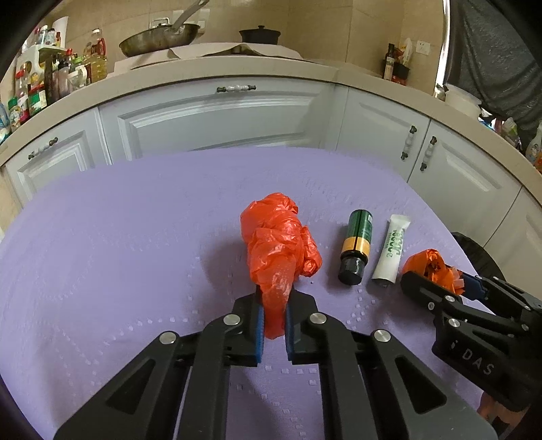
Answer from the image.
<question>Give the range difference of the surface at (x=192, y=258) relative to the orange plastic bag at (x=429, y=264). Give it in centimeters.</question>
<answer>3.8 centimetres</answer>
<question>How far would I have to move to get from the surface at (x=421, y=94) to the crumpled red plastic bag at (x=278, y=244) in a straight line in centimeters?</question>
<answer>62.1 centimetres</answer>
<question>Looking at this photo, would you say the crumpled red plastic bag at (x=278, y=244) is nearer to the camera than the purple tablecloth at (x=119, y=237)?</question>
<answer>yep</answer>
